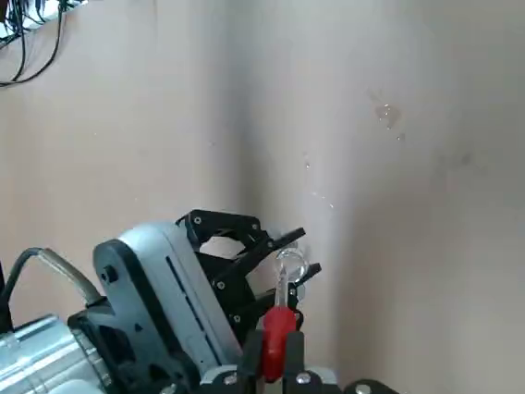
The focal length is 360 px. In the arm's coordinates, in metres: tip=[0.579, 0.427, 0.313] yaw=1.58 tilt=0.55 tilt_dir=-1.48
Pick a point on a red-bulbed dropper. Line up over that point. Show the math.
Red-bulbed dropper: pixel (278, 323)
Spot straight below the gripper: (428, 233)
Offset right in the picture ~ -0.001 m
Offset up in the picture ~ 0.012 m, after correcting for the viewing angle (in raw pixels, the point is below the landing spot)
Picture right, in the arm's axes = (cos(yaw), sin(yaw)) = (cos(1.58), sin(1.58)) = (-0.009, 1.000)
Picture up, in the arm's axes = (-sin(yaw), cos(yaw)) = (-1.000, -0.009)
Move = offset right * picture right + offset up * picture up = -0.001 * (-0.009, 1.000) + 0.012 * (-1.000, -0.009) = (-0.012, -0.001) m
Target = tip + move = (0.579, 0.427) + (-0.012, -0.001) = (0.567, 0.426) m
Distance to move = sqrt((-0.012)**2 + (-0.001)**2) = 0.012 m
Lined up already (within 0.02 m)? 0.012 < 0.02, so yes
